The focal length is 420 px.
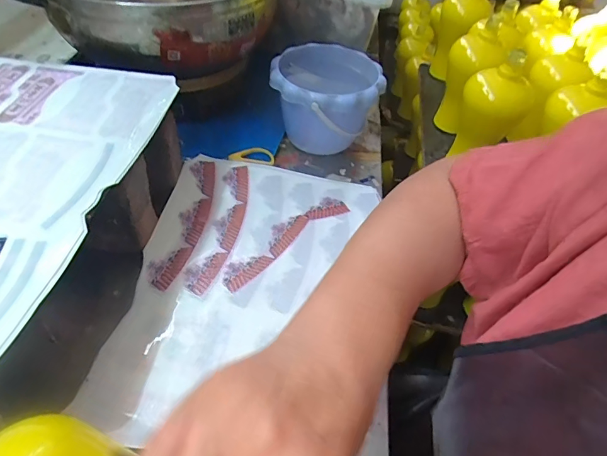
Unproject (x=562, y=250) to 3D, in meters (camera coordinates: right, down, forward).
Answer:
(0.146, 0.013, 0.235)

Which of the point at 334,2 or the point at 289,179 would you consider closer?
the point at 289,179

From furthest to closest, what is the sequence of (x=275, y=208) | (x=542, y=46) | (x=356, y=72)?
(x=542, y=46) > (x=356, y=72) > (x=275, y=208)

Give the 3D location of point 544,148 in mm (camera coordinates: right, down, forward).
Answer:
(153, -51, 265)

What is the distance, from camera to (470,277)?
12.99 inches

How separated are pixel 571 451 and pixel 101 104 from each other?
477mm

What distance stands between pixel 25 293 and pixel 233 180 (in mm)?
308

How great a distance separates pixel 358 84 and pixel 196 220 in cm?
31.3

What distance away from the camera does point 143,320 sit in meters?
0.419

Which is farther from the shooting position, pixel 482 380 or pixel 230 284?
pixel 230 284

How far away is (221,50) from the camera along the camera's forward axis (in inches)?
21.03

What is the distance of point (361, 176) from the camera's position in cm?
60.5

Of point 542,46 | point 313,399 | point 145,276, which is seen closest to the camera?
point 313,399

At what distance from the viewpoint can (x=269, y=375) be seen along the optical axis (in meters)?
0.193

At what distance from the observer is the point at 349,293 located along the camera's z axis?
245mm

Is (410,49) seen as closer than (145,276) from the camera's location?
No

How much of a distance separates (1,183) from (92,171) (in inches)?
2.87

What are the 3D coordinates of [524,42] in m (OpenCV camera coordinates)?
(0.456, -0.383, 0.860)

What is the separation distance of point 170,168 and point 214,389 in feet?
1.192

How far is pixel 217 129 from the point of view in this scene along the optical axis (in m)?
0.667

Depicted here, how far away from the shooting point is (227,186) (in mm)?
557

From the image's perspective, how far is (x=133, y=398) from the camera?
36.5 centimetres

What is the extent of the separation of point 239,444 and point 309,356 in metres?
0.059
